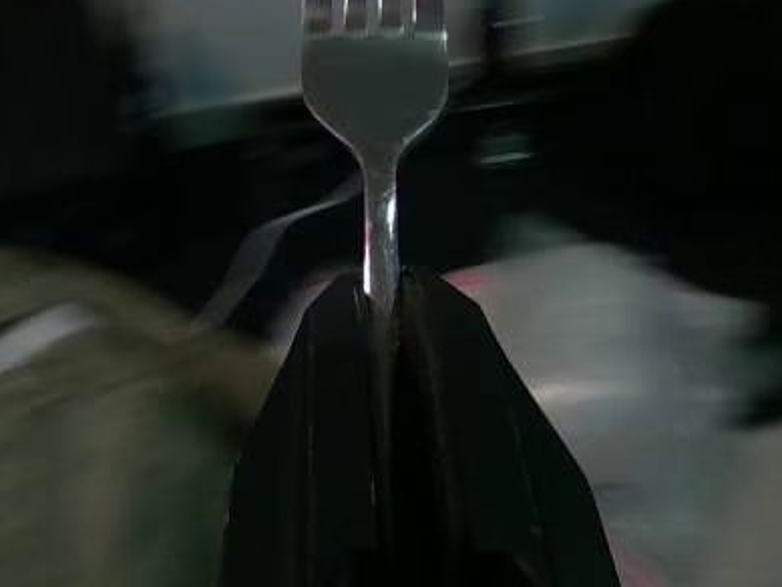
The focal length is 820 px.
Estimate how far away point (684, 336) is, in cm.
96.8
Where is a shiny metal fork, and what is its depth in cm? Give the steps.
Position in the image: (374, 81)
Edge pixels: (304, 88), (447, 88)
Span in pixels = 447 - 304 = 143 px
Physical span ≈ 2.1 cm
Distance = focal length * physical span / span in pixels = 820 * 2.1 / 143 = 12.0 cm
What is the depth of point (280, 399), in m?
0.079
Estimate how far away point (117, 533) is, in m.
0.532
